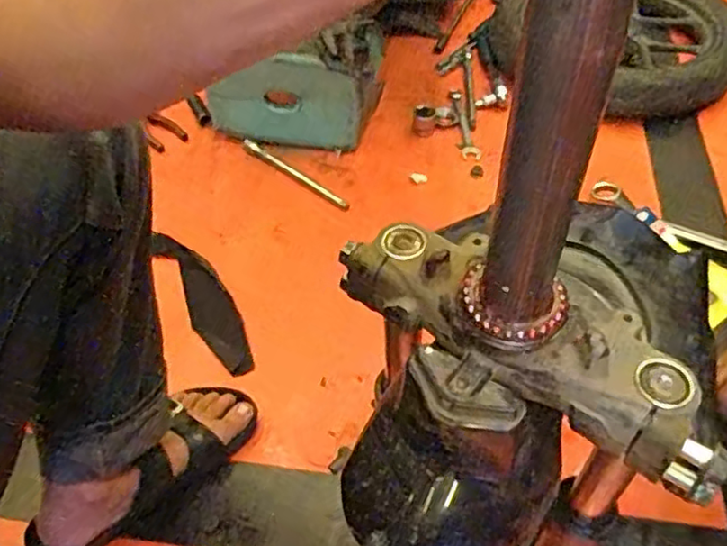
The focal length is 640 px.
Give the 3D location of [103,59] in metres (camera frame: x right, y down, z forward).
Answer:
(-0.107, -0.087, 0.263)

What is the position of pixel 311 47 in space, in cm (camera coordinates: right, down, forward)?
(-8.1, -35.5, 100.4)

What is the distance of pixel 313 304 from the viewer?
942 mm

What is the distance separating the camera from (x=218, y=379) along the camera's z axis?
83.8cm

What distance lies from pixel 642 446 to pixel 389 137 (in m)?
0.965

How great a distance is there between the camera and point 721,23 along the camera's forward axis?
1268 millimetres

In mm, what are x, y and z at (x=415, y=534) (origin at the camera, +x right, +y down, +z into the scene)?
(26, 134, 326)

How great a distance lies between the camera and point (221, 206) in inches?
42.97

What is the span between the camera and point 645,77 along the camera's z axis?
117.9 cm

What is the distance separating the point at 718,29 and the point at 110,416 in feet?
4.326

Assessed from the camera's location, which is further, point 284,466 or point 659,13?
point 659,13

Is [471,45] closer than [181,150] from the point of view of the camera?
No

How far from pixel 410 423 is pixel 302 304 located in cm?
61.3

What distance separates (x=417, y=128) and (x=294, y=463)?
26.87 inches

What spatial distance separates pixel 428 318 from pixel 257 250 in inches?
28.31

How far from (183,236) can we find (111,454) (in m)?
0.484

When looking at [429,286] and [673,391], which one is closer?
[673,391]

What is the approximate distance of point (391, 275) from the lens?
34.4 cm

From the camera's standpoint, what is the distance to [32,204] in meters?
0.451

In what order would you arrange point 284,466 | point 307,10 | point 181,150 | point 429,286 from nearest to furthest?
1. point 307,10
2. point 429,286
3. point 284,466
4. point 181,150

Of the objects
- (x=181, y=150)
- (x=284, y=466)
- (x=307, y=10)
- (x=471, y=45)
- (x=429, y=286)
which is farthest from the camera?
(x=471, y=45)

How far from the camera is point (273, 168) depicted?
1.145 meters

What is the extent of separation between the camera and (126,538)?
709 millimetres
